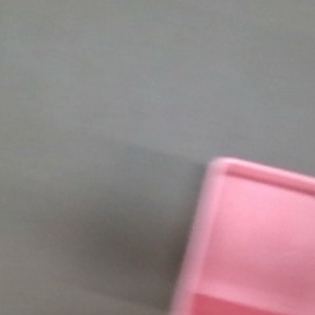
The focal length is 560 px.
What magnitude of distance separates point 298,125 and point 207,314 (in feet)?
0.478

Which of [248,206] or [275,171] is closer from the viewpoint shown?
[275,171]

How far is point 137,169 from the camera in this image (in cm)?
39.9

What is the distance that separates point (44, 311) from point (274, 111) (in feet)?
0.722

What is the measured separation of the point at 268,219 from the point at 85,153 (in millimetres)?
138

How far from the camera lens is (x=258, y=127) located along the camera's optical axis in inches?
15.59

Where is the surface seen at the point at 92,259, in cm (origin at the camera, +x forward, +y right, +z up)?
(40.0, -4.7, -7.4)

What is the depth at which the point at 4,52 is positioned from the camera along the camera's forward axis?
0.401 metres

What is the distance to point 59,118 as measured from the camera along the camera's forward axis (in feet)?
1.314

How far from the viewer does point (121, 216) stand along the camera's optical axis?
399 millimetres

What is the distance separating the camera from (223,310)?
372 millimetres

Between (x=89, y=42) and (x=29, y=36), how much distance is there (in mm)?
43

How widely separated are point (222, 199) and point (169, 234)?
46mm

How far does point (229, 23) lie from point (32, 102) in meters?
0.149

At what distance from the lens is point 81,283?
1.314 ft

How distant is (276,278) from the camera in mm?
395

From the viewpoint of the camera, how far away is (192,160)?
0.398 meters

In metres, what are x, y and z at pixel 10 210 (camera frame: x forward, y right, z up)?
(0.402, -0.107, -0.039)

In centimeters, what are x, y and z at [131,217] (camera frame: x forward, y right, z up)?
(39.9, -1.9, -4.4)

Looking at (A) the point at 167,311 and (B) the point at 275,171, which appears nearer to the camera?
(B) the point at 275,171

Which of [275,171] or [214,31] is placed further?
[214,31]
